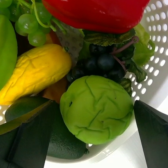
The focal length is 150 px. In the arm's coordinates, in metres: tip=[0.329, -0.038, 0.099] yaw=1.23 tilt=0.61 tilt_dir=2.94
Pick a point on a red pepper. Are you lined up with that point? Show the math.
Red pepper: pixel (94, 4)
Going straight down, the gripper lands at: (94, 103)
Gap right in the picture ≈ 0.003 m
Gap up in the picture ≈ 0.085 m
Picture right, in the arm's axes = (cos(yaw), sin(yaw)) = (cos(1.23), sin(1.23)) = (0.334, 0.942)
Picture up, in the arm's axes = (-sin(yaw), cos(yaw)) = (-0.942, 0.334)
Move = gap right × picture right + gap up × picture up = 0.003 × (0.334, 0.942) + 0.085 × (-0.942, 0.334) = (-0.079, 0.031) m
New position = tip + move = (0.329, -0.038) + (-0.079, 0.031) = (0.250, -0.007) m
Distance to move = √((-0.079)² + 0.031²) = 0.085 m
Lined up (within 0.02 m)? 0.085 ≥ 0.02, so no
